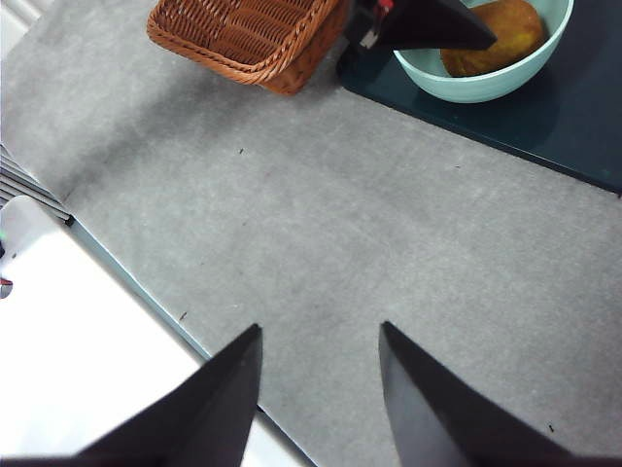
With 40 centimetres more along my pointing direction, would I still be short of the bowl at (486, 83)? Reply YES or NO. NO
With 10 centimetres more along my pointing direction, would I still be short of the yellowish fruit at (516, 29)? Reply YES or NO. YES
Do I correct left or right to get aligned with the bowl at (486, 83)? right
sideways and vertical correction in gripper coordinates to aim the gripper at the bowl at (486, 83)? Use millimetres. right: 108 and up: 59
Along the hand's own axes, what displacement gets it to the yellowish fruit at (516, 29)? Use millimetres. right: 132, up: 92 and forward: 219
